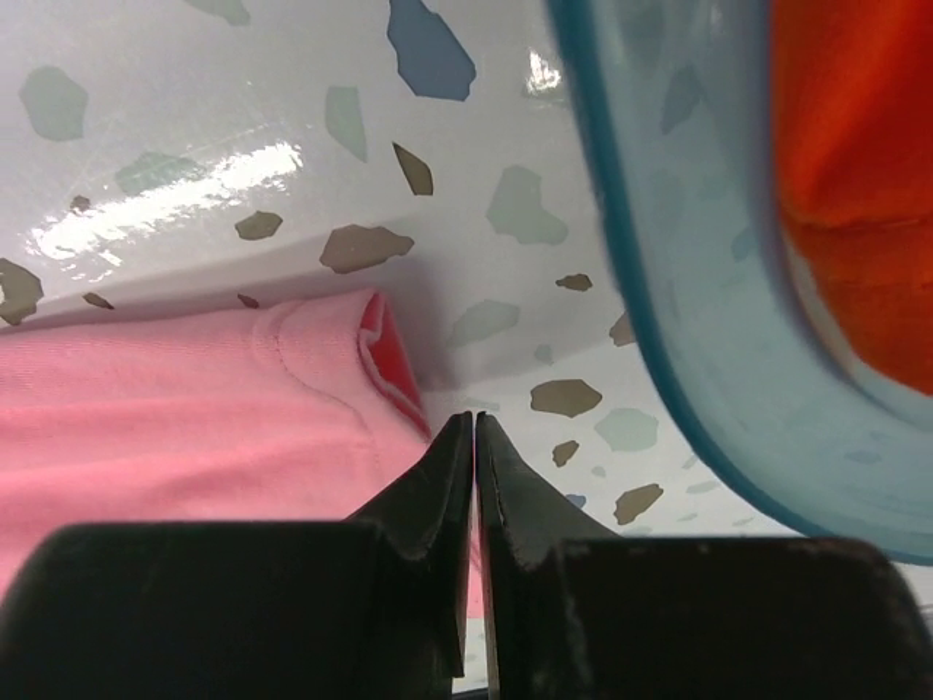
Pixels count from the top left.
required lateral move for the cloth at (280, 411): Left.
